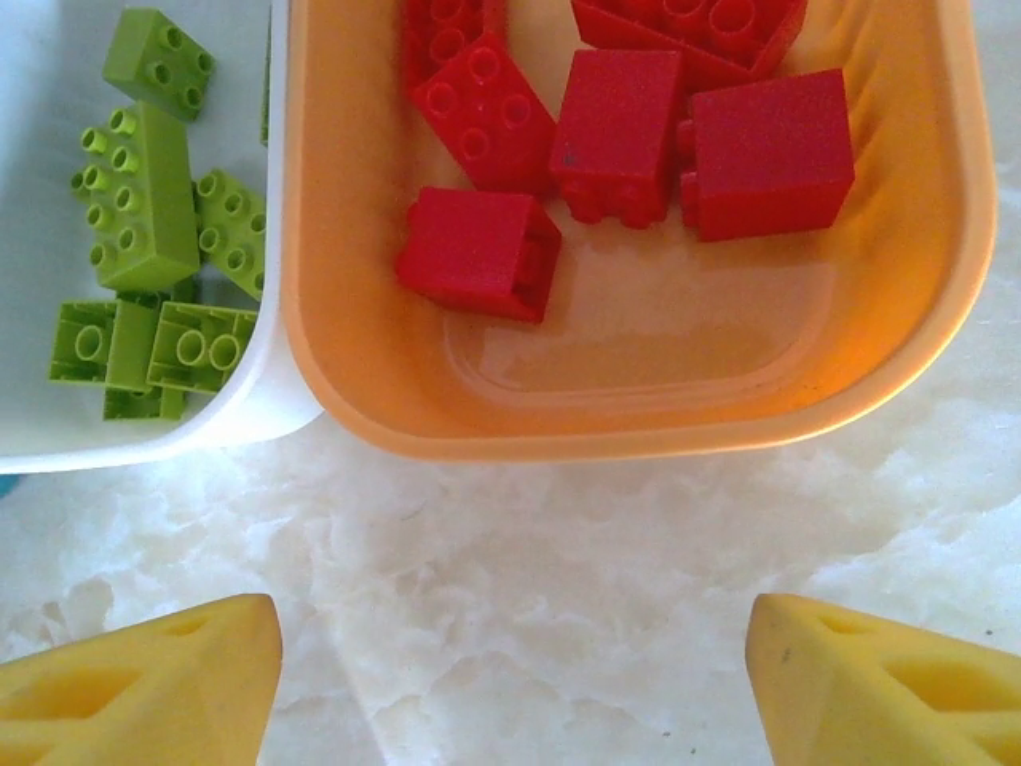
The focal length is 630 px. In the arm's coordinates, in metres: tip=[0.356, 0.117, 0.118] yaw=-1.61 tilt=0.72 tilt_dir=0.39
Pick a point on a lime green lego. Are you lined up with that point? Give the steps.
Lime green lego: at (157, 64)
Going straight down, the gripper lands at: (631, 566)
Error right in the picture ≈ -0.175 m
Error up in the picture ≈ 0.194 m
Picture right, in the arm's axes = (cos(yaw), sin(yaw)) = (cos(-1.61), sin(-1.61)) = (-0.039, -0.999)
Picture up, in the arm's axes = (-sin(yaw), cos(yaw)) = (0.999, -0.039)
Move = error right × picture right + error up × picture up = -0.175 × (-0.039, -0.999) + 0.194 × (0.999, -0.039) = (0.201, 0.167) m
Target = tip + move = (0.356, 0.117) + (0.201, 0.167) = (0.557, 0.284) m
Distance to move = √(0.201² + 0.167²) = 0.261 m
Lined up (within 0.02 m)? 0.261 ≥ 0.02, so no
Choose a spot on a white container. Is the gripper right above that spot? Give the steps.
White container: at (55, 94)
Going straight down, the gripper lands at: (631, 566)
Error right in the picture ≈ -0.240 m
Error up in the picture ≈ 0.200 m
Picture right, in the arm's axes = (cos(yaw), sin(yaw)) = (cos(-1.61), sin(-1.61)) = (-0.039, -0.999)
Picture up, in the arm's axes = (-sin(yaw), cos(yaw)) = (0.999, -0.039)
Move = error right × picture right + error up × picture up = -0.240 × (-0.039, -0.999) + 0.200 × (0.999, -0.039) = (0.209, 0.232) m
Target = tip + move = (0.356, 0.117) + (0.209, 0.232) = (0.565, 0.349) m
Distance to move = √(0.209² + 0.232²) = 0.312 m
Lined up (within 0.02 m)? 0.312 ≥ 0.02, so no
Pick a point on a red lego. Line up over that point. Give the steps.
Red lego: at (768, 147)
Going straight down, the gripper lands at: (631, 566)
Error right in the picture ≈ 0.047 m
Error up in the picture ≈ 0.111 m
Picture right, in the arm's axes = (cos(yaw), sin(yaw)) = (cos(-1.61), sin(-1.61)) = (-0.039, -0.999)
Picture up, in the arm's axes = (-sin(yaw), cos(yaw)) = (0.999, -0.039)
Move = error right × picture right + error up × picture up = 0.047 × (-0.039, -0.999) + 0.111 × (0.999, -0.039) = (0.109, -0.051) m
Target = tip + move = (0.356, 0.117) + (0.109, -0.051) = (0.465, 0.066) m
Distance to move = √(0.109² + (-0.051)²) = 0.120 m
Lined up before moving (within 0.02 m)? 0.120 ≥ 0.02, so no
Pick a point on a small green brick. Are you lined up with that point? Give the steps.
Small green brick: at (232, 211)
Going straight down, the gripper lands at: (631, 566)
Error right in the picture ≈ -0.139 m
Error up in the picture ≈ 0.129 m
Picture right, in the arm's axes = (cos(yaw), sin(yaw)) = (cos(-1.61), sin(-1.61)) = (-0.039, -0.999)
Picture up, in the arm's axes = (-sin(yaw), cos(yaw)) = (0.999, -0.039)
Move = error right × picture right + error up × picture up = -0.139 × (-0.039, -0.999) + 0.129 × (0.999, -0.039) = (0.134, 0.134) m
Target = tip + move = (0.356, 0.117) + (0.134, 0.134) = (0.490, 0.251) m
Distance to move = √(0.134² + 0.134²) = 0.190 m
Lined up (within 0.02 m)? 0.190 ≥ 0.02, so no
